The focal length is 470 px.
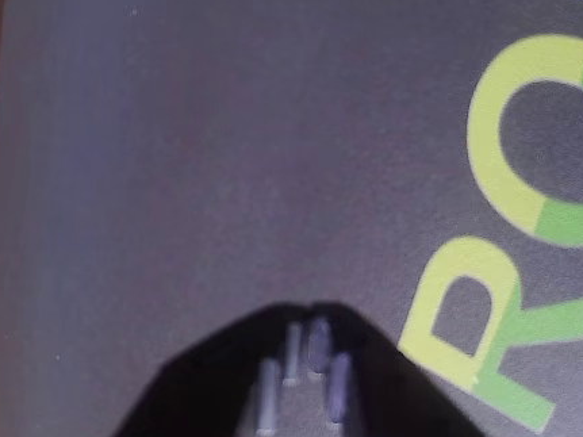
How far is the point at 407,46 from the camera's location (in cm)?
11.6

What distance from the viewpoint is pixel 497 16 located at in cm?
10.5

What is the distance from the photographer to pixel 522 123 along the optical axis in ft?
0.361

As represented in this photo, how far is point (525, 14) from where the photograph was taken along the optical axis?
0.103m

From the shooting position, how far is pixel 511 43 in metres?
0.105

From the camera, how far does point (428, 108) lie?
4.69 inches
